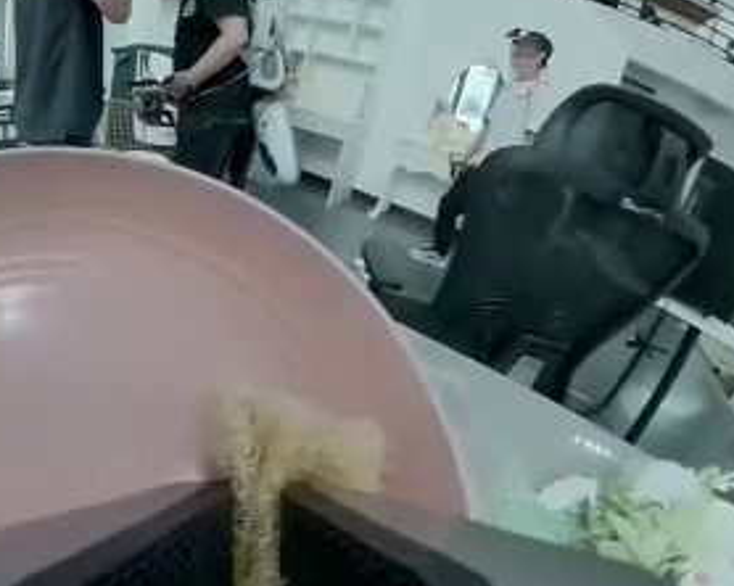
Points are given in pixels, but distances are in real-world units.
Checking: how far is point (452, 125) from point (574, 439)?

3155mm

Locate the thin tan sponge and estimate the distance from the camera (mm).

(262, 547), 98mm

